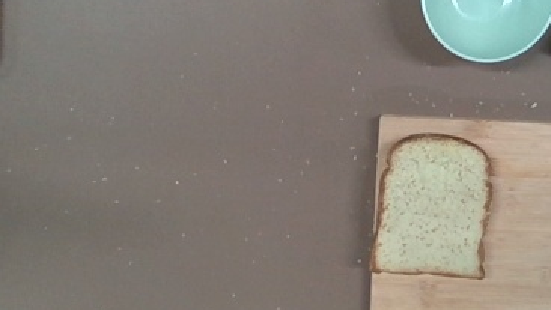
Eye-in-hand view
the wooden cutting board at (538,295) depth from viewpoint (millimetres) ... 599
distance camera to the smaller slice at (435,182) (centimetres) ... 57.5
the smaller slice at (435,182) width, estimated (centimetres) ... 10.9
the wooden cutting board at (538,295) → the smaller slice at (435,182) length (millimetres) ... 162
